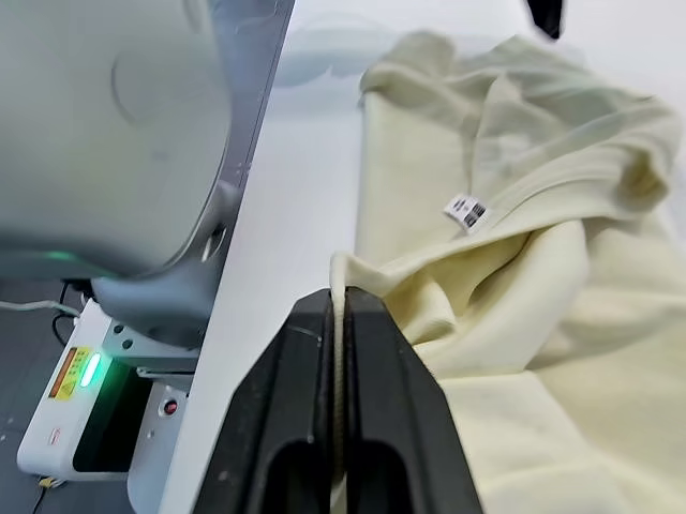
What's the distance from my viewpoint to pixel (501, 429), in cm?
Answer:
10.3 centimeters.
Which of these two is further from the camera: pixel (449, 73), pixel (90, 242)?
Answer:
Pixel (449, 73).
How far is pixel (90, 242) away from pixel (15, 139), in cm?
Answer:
3.5 centimeters.
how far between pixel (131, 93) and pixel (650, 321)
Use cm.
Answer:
21.8 centimeters.
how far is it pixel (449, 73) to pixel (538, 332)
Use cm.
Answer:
20.6 centimeters.
